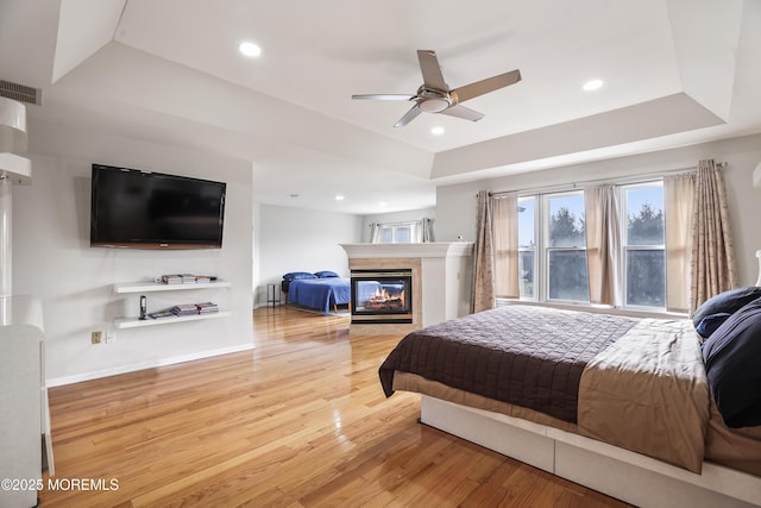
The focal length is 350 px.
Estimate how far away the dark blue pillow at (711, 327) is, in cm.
215.8
